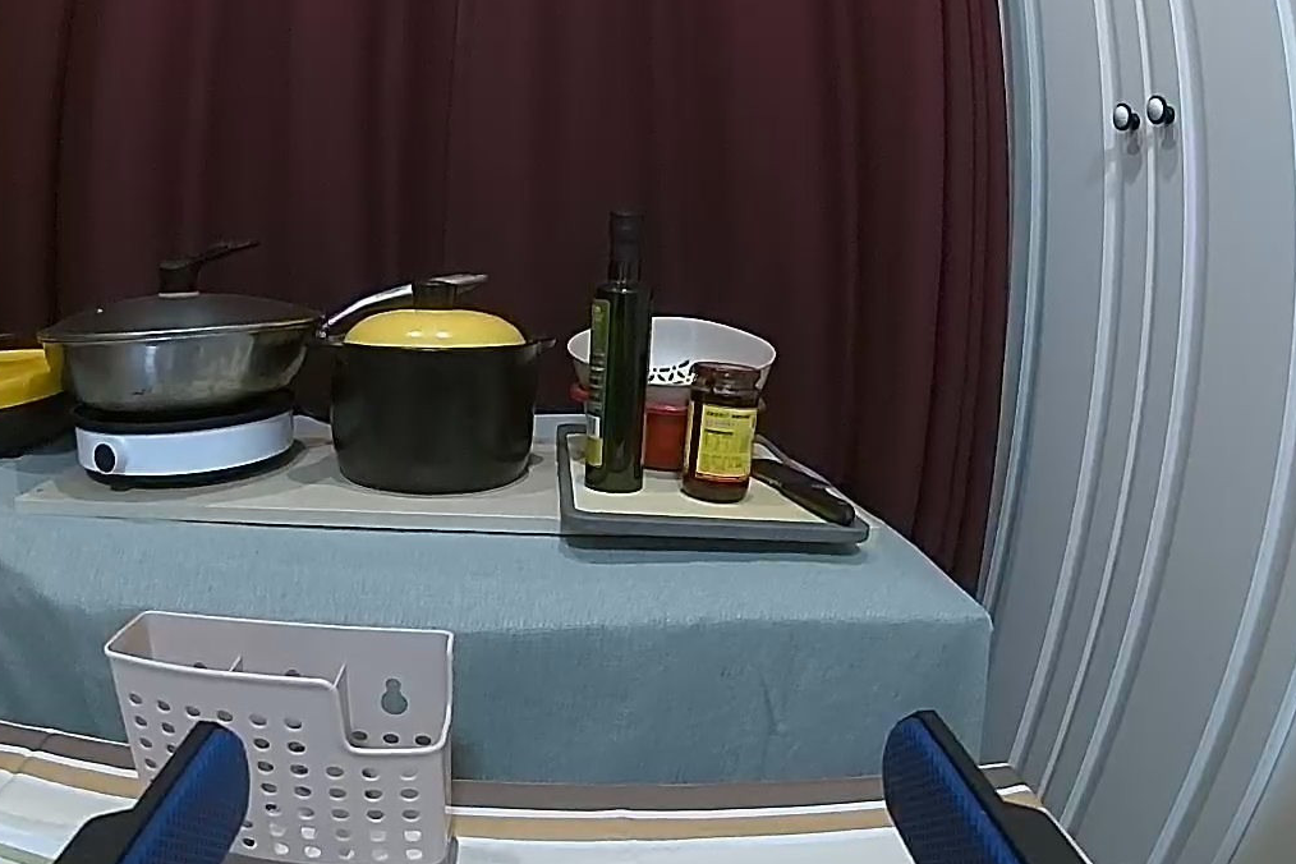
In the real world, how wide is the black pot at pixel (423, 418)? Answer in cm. roughly 14.3 centimetres
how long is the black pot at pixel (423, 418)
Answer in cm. roughly 20.9 centimetres
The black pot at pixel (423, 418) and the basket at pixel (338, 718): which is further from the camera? the black pot
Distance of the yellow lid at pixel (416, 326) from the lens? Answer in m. roughly 0.736 metres
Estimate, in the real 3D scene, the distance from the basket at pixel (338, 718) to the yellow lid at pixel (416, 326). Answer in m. roughly 0.466 metres
